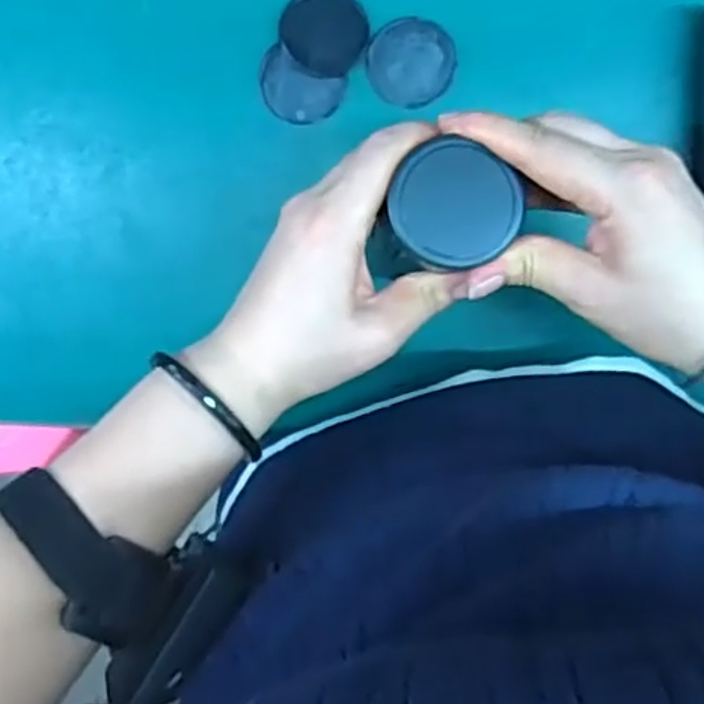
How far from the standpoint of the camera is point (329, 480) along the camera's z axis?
15.41 inches

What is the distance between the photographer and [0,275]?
51.5 cm

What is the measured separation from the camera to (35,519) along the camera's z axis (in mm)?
316

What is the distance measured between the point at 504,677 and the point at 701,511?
151mm

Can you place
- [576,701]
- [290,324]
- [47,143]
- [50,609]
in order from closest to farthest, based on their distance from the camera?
[576,701], [50,609], [290,324], [47,143]

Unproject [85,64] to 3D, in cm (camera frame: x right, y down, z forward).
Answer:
(-16.0, -17.3, 49.6)

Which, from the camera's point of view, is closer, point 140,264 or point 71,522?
point 71,522

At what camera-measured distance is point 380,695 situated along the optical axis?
0.584ft

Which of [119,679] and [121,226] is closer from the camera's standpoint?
[119,679]

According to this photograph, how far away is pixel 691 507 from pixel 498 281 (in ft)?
0.353

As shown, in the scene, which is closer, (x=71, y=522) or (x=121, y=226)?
(x=71, y=522)

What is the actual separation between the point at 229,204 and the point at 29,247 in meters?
0.125

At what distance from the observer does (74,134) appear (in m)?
0.502

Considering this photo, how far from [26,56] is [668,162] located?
1.226ft

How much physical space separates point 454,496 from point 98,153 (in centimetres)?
31.8

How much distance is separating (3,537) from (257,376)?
10.9 cm

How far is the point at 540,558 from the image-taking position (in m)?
0.259

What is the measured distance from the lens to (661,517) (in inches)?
11.47

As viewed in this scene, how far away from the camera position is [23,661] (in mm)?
303

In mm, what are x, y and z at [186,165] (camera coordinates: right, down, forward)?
(-100, -113, 506)

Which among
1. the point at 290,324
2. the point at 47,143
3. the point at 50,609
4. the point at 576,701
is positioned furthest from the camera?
the point at 47,143

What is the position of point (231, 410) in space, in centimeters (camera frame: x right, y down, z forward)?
(-4.8, 2.2, 34.4)

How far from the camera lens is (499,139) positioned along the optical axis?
328 millimetres
